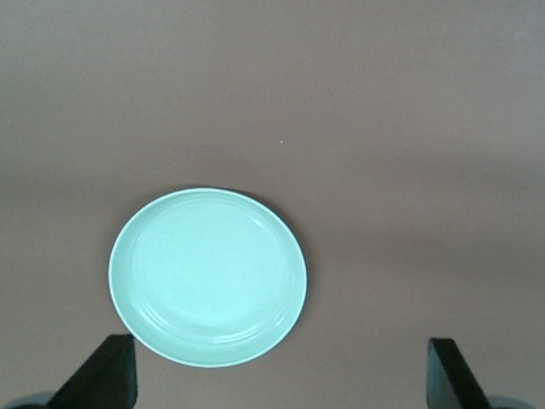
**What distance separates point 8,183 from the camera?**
about 523 mm

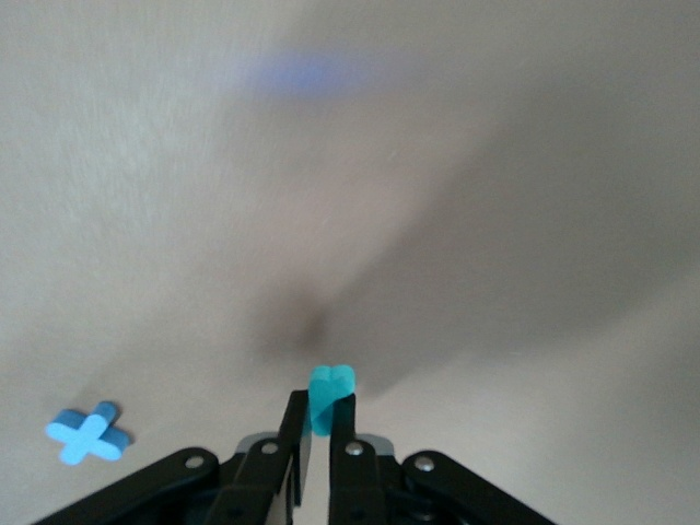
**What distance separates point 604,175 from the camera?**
about 151 mm

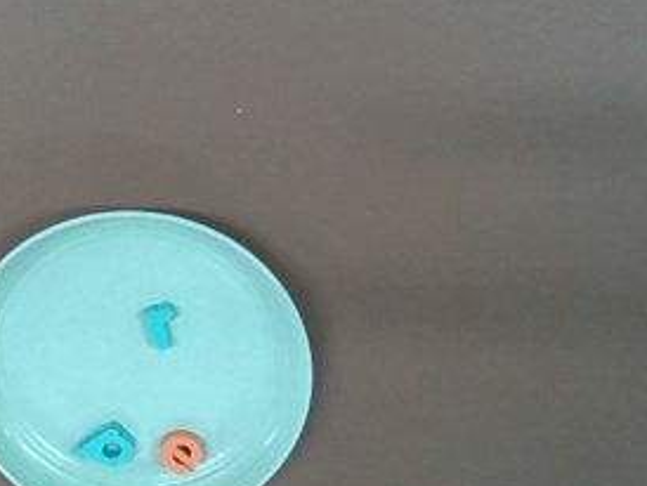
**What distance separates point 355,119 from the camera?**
about 485 mm

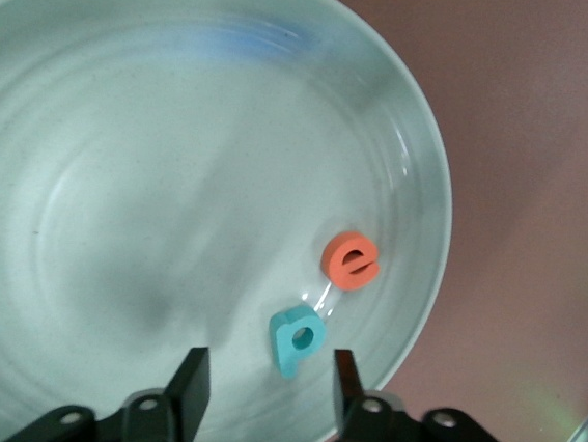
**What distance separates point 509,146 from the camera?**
about 202 mm

